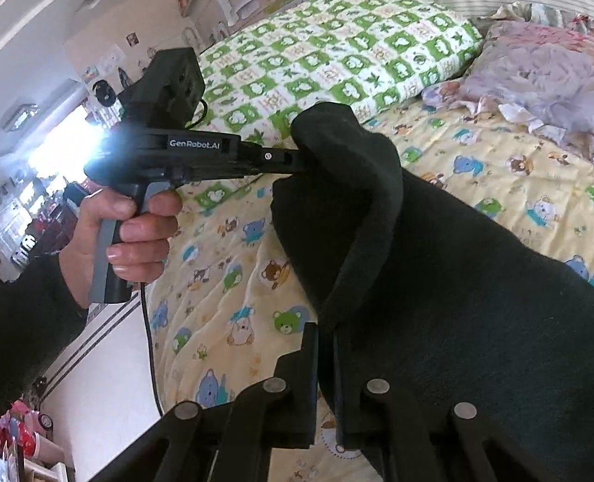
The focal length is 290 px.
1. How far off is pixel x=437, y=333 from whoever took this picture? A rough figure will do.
Looks like 12 centimeters.
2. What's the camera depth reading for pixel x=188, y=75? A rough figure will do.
That's 19 centimeters.
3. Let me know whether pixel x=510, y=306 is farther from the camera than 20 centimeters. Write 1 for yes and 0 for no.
0
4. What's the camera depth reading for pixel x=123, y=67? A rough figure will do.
Roughly 199 centimeters.
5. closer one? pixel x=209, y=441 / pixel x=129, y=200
Going with pixel x=209, y=441.
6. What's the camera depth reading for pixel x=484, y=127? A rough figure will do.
Around 27 centimeters.
